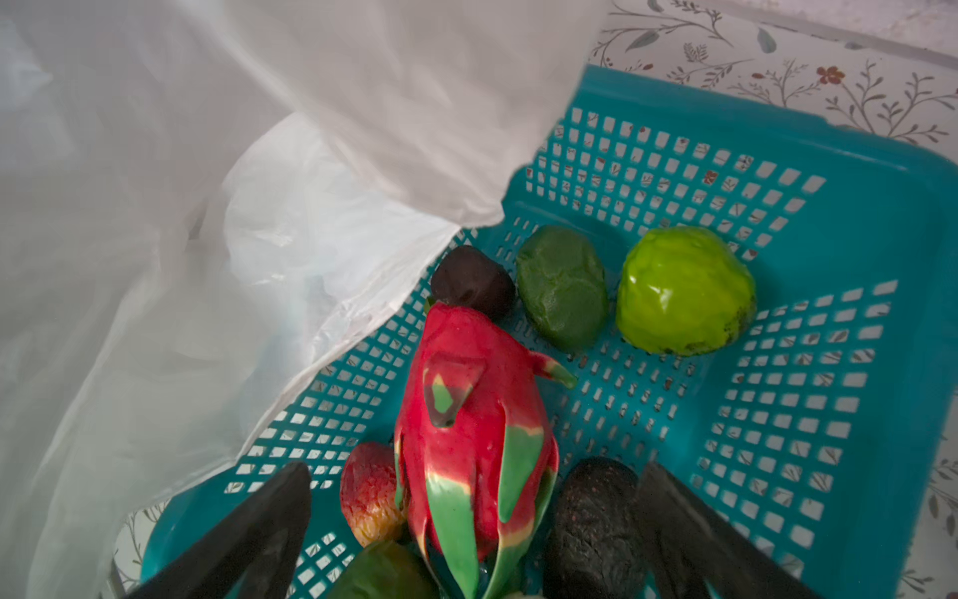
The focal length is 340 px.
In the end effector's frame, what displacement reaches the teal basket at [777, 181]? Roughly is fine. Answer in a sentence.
The teal basket at [777, 181] is 16 centimeters right, 6 centimeters up and 12 centimeters forward.
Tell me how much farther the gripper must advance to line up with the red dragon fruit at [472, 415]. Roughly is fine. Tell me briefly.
6 centimeters forward.
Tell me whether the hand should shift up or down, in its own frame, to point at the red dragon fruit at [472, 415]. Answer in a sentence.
For pointing at the red dragon fruit at [472, 415], the required vertical shift in the end effector's frame is down.
